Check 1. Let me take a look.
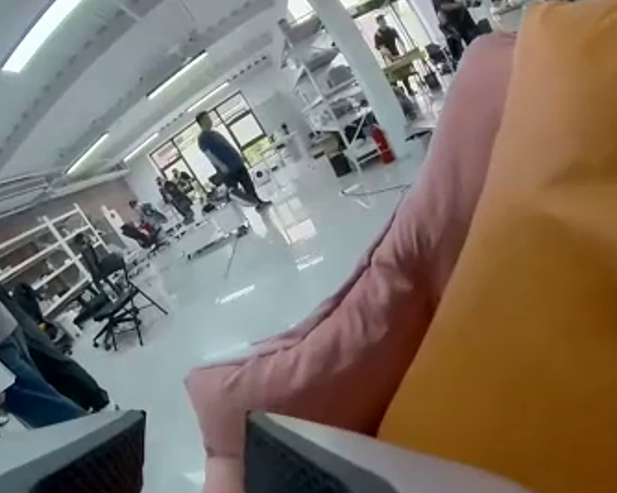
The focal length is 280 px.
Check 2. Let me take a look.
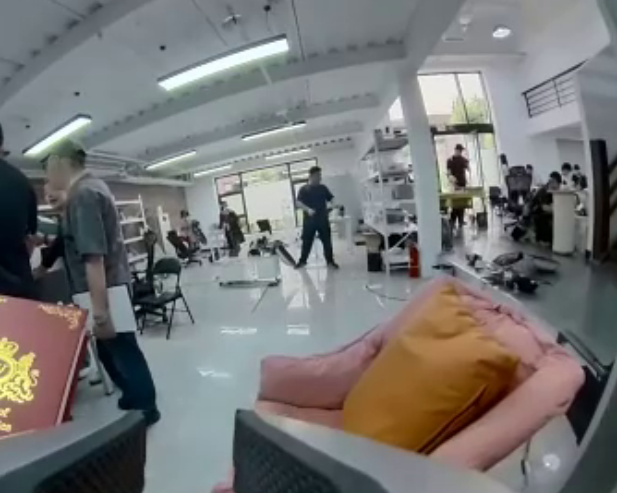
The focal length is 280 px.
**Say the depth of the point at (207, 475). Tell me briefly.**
Maybe 1038 mm.

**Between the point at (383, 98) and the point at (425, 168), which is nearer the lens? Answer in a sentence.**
The point at (425, 168) is closer.

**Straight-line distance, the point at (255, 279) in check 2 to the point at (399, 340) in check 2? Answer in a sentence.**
It's about 3678 mm.

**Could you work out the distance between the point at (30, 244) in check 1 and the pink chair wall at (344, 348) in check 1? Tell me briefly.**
Looks like 5008 mm.

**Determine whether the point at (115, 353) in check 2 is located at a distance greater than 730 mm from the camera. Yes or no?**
yes

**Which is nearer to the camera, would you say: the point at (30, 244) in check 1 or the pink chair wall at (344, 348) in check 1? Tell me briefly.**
the pink chair wall at (344, 348) in check 1

